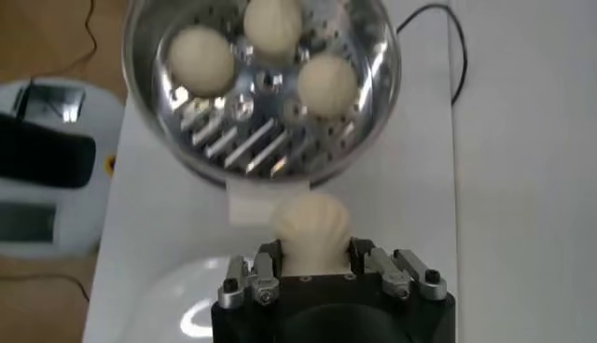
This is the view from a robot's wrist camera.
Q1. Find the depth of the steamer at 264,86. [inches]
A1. 15.6 in

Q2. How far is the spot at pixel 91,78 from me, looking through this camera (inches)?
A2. 49.2 in

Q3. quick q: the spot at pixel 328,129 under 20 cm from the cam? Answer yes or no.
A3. No

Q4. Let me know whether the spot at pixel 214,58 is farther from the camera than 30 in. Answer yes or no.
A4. No

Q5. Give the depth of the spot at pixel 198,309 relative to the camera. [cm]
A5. 46.3 cm

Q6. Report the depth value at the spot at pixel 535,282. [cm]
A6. 56.2 cm

